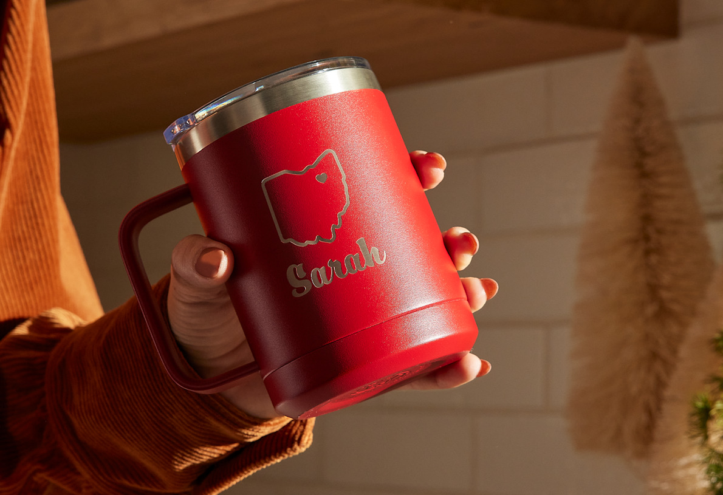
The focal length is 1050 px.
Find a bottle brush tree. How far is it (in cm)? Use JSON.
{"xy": [633, 271], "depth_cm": 77.9}
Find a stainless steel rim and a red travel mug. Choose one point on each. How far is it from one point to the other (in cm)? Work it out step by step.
Stainless steel rim: at (270, 105), depth: about 40.4 cm
Red travel mug: at (313, 239), depth: about 40.2 cm
Difference in the image plane: about 5.4 cm
Depth difference = 40.4 - 40.2 = 0.2 cm
Distance = sqrt(difference in the image plane^2 + depth difference^2) = sqrt(5.4^2 + 0.2^2) = 5.4 cm
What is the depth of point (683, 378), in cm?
67.1
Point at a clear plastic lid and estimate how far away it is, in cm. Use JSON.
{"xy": [256, 88], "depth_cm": 40.3}
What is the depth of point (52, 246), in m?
0.611
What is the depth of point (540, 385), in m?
0.900
